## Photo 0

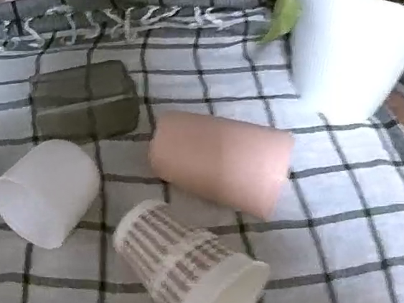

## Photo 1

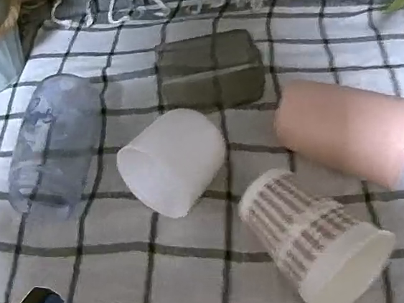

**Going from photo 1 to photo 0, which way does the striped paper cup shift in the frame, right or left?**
left

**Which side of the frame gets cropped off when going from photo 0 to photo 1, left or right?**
right

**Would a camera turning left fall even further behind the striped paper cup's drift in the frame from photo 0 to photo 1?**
yes

